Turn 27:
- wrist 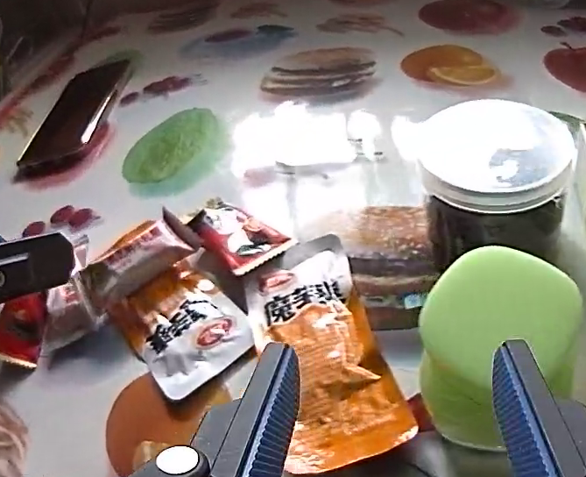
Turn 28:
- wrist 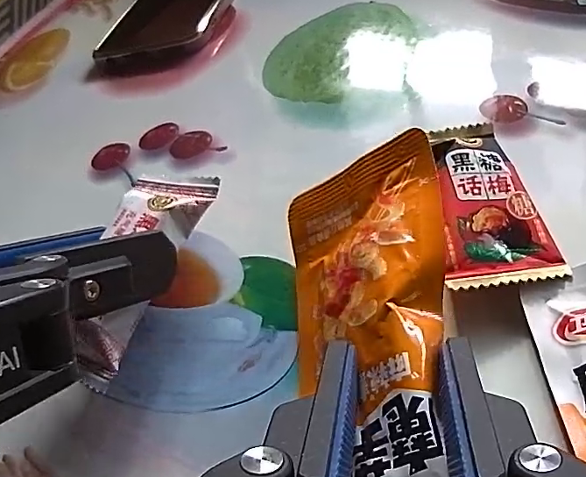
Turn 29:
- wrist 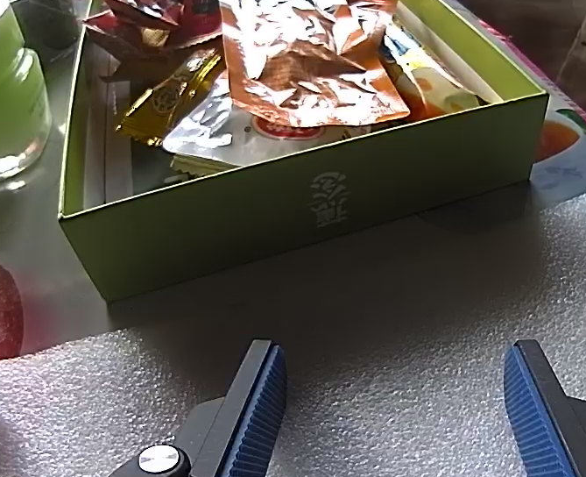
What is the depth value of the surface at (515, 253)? 15cm
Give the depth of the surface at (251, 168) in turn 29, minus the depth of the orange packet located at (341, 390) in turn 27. -7cm
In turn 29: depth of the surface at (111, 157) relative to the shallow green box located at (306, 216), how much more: 4cm
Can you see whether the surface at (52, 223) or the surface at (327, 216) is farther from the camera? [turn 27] the surface at (52, 223)
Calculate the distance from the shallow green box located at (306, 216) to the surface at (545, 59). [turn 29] 49cm
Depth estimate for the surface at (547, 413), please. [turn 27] 8cm
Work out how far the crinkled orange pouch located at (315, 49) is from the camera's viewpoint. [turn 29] 17cm
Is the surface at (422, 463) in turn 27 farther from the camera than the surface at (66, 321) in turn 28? yes
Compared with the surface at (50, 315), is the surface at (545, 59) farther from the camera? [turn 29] yes
